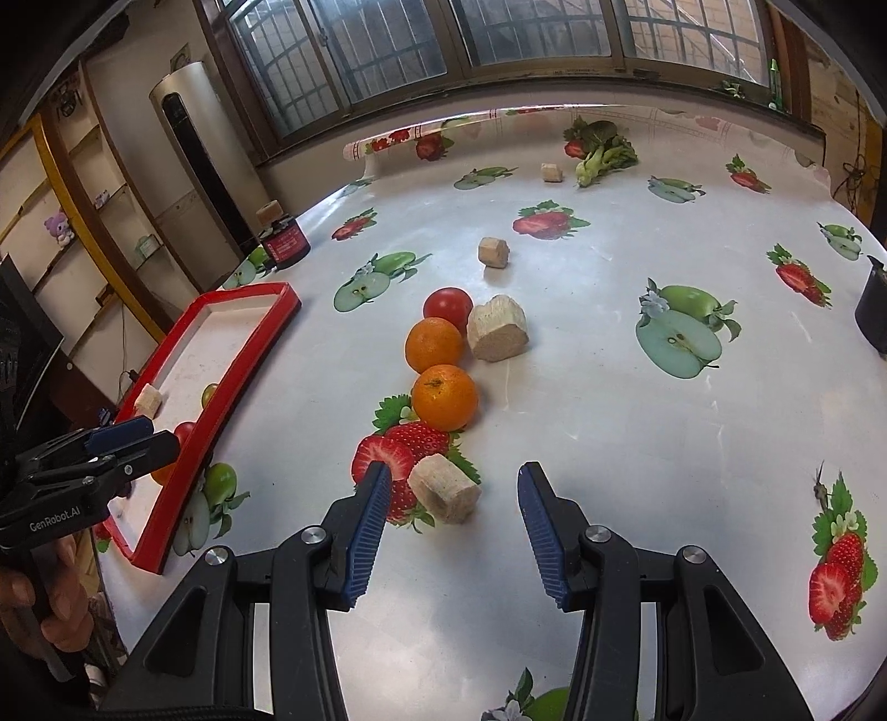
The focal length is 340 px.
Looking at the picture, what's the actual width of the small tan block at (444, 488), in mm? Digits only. 24
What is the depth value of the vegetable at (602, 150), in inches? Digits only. 13.6
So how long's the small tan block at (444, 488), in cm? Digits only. 3.5
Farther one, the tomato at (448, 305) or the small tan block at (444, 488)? tomato
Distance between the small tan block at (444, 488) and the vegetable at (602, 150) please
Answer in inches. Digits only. 18.0
